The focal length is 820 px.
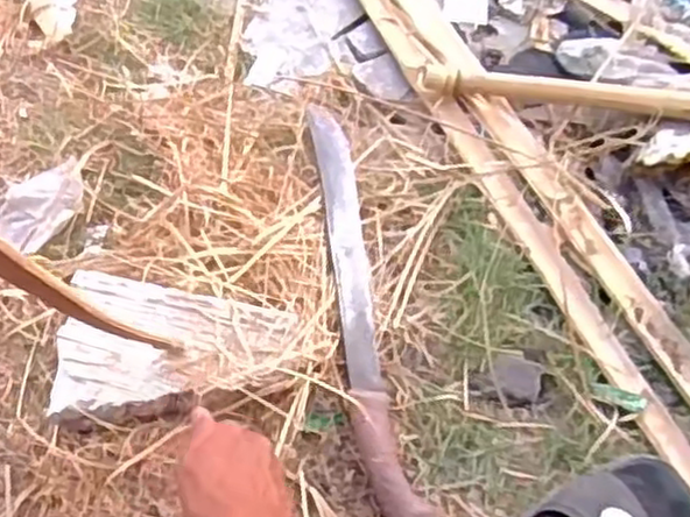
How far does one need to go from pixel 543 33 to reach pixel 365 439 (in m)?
0.52

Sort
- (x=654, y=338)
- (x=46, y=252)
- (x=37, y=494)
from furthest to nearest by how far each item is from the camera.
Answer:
(x=654, y=338), (x=46, y=252), (x=37, y=494)

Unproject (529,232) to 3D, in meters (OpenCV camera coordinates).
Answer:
(0.168, -0.026, 0.834)

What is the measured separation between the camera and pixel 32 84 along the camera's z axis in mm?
840

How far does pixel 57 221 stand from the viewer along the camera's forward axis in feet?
2.48

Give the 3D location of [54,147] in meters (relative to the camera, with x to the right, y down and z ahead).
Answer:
(-0.298, -0.114, 0.796)

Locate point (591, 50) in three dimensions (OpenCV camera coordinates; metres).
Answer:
(0.251, -0.222, 0.935)

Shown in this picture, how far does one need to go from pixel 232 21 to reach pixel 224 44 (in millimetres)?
32

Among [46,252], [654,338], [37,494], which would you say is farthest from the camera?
[654,338]

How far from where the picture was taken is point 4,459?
680mm

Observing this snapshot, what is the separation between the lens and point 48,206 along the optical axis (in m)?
0.76

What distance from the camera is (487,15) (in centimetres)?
97.4

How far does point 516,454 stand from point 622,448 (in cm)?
8.9

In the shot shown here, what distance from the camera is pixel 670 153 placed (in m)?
0.85

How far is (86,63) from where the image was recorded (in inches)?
33.35

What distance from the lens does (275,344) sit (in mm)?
691

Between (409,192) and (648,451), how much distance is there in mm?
307

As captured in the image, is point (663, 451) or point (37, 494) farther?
point (663, 451)

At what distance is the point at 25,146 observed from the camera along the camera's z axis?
2.647 feet

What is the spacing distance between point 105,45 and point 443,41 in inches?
14.53

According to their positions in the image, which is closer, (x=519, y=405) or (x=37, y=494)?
(x=37, y=494)

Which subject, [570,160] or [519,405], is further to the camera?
[570,160]

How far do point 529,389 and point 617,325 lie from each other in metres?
0.11
